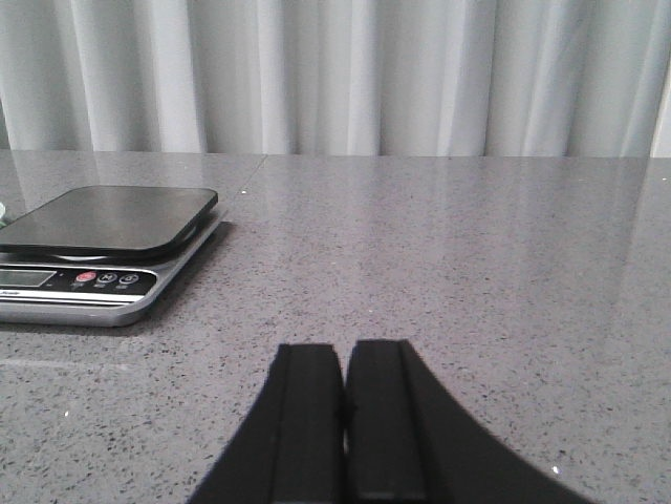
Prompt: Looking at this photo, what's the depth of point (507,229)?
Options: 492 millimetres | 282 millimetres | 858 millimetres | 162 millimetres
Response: 492 millimetres

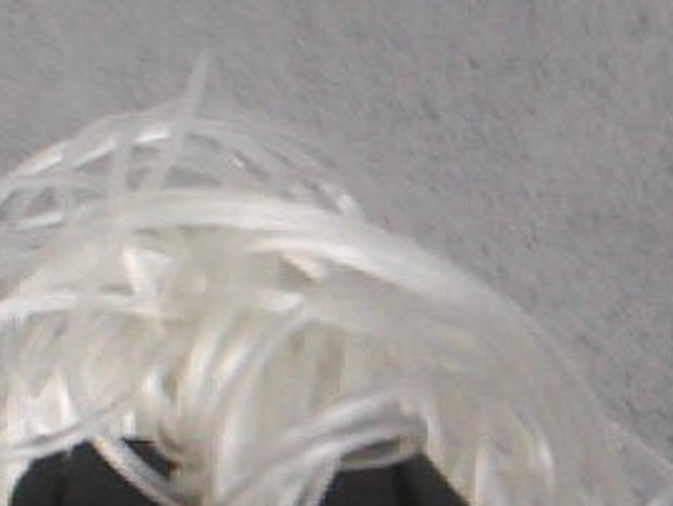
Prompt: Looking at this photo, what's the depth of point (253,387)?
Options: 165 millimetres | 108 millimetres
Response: 108 millimetres

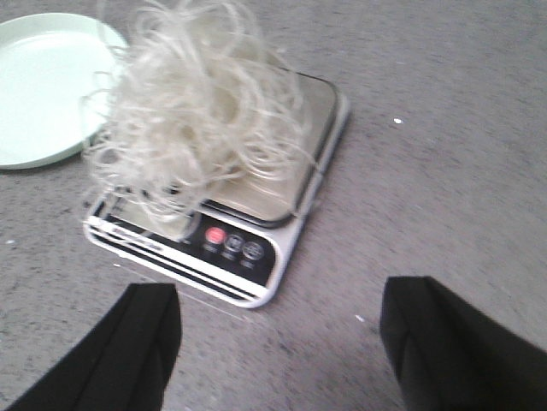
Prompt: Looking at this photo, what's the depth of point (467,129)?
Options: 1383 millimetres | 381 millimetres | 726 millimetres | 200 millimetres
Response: 381 millimetres

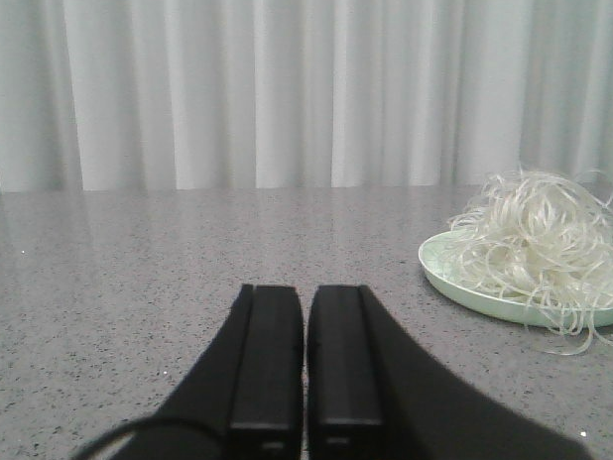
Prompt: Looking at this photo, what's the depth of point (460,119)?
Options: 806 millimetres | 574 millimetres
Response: 806 millimetres

